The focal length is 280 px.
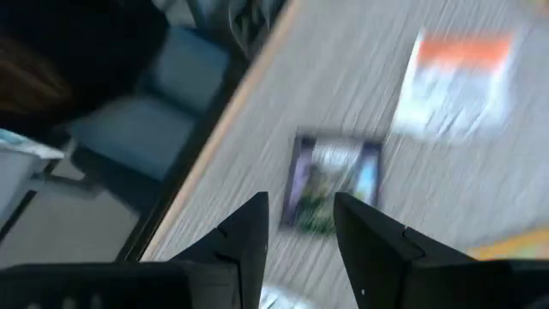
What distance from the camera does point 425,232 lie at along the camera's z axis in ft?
0.54

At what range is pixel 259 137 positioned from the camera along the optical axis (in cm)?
22.7

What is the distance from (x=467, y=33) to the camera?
20.3 cm

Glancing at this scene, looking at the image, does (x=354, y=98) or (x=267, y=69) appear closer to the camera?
(x=354, y=98)

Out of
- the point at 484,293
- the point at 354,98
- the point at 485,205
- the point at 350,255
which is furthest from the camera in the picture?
the point at 354,98

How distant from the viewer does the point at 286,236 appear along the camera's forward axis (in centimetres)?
19.4

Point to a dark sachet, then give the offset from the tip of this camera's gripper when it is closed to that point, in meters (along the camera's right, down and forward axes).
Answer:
[330,182], offset (0.025, 0.000, 0.086)

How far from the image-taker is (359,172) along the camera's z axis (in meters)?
0.19

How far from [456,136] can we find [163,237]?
0.22 meters

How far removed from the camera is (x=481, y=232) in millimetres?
156

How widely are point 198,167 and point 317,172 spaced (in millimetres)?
101

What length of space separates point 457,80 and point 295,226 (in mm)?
152

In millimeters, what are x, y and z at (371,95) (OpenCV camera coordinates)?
(68, -45, 208)

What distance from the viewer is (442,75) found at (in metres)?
0.20

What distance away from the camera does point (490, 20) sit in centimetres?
20.2

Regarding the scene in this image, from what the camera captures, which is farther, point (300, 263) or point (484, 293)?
point (300, 263)

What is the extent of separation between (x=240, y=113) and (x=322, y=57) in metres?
0.08

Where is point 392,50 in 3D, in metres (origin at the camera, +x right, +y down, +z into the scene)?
(0.088, -0.083, 0.217)
